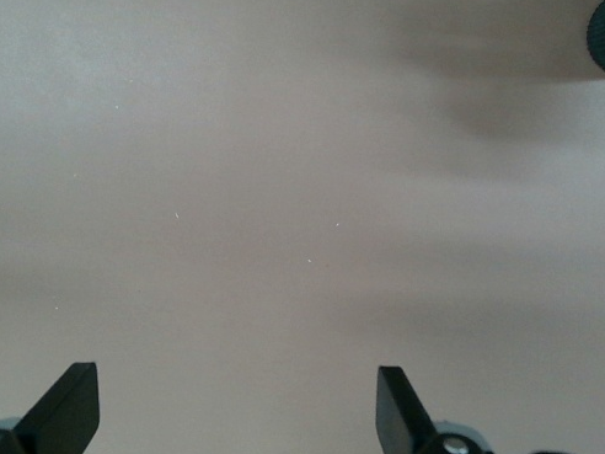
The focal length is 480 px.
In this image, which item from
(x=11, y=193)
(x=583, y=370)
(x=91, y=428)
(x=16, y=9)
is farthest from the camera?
(x=583, y=370)

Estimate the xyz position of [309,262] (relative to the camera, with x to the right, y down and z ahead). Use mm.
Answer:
(7, 43, 580)

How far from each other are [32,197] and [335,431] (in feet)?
1.57

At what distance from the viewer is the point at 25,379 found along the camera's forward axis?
1.967ft

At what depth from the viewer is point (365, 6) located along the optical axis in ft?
1.71

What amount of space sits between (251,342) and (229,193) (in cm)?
18.9

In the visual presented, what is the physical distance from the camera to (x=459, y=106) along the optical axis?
548 millimetres

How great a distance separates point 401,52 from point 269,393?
444 mm

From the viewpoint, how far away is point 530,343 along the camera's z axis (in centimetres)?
61.3

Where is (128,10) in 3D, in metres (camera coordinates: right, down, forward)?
(-0.196, -0.243, 0.511)

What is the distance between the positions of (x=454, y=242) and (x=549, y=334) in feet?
0.56

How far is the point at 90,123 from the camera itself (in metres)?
0.54

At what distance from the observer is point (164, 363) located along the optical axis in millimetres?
601

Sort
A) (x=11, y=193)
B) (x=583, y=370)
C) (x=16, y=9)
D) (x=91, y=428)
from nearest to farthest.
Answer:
(x=91, y=428), (x=16, y=9), (x=11, y=193), (x=583, y=370)

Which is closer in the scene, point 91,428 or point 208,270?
point 91,428

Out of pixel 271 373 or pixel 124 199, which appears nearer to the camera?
pixel 124 199

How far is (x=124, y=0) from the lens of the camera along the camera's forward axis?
1.670 feet

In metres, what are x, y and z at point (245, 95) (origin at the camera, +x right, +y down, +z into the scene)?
(-0.066, -0.151, 0.536)

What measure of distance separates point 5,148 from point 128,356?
0.29m

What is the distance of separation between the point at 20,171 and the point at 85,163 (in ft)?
0.27

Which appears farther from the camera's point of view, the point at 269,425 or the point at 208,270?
the point at 269,425

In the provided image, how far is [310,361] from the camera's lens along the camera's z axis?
0.61 metres

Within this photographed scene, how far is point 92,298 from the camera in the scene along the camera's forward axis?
58.0cm
